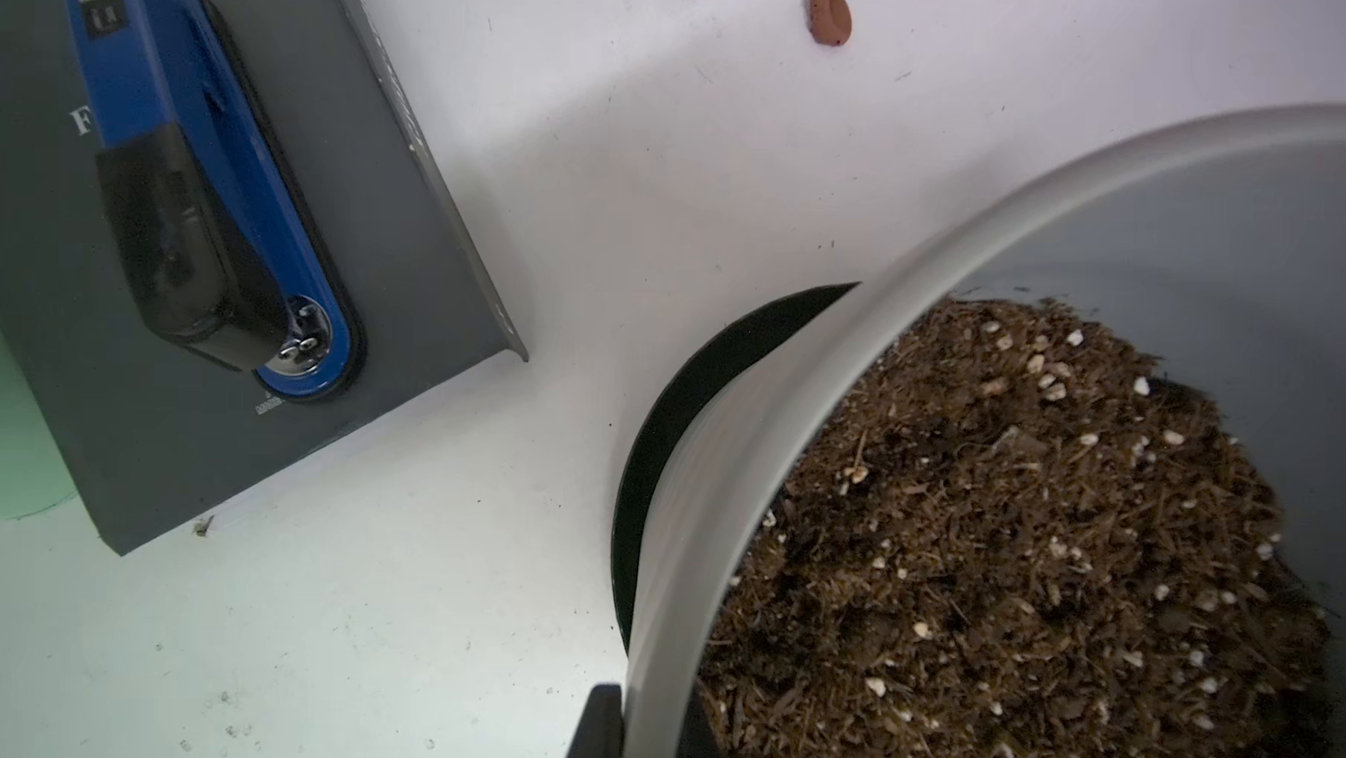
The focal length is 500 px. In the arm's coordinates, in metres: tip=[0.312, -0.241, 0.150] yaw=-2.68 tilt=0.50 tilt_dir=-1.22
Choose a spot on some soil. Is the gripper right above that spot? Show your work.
Soil: at (1011, 669)
Going straight down, the gripper lands at: (629, 550)
Gap right in the picture ≈ 0.095 m
Gap up in the picture ≈ -0.008 m
Picture right, in the arm's axes = (cos(yaw), sin(yaw)) = (cos(-2.68), sin(-2.68)) = (-0.895, -0.445)
Picture up, in the arm's axes = (-sin(yaw), cos(yaw)) = (0.445, -0.895)
Move = gap right × picture right + gap up × picture up = 0.095 × (-0.895, -0.445) + (-0.008) × (0.445, -0.895) = (-0.089, -0.035) m
Goal = tip + move = (0.312, -0.241) + (-0.089, -0.035) = (0.223, -0.276) m
Length of the move = √((-0.089)² + (-0.035)²) = 0.096 m
Lined up (within 0.02 m)? 0.096 ≥ 0.02, so no
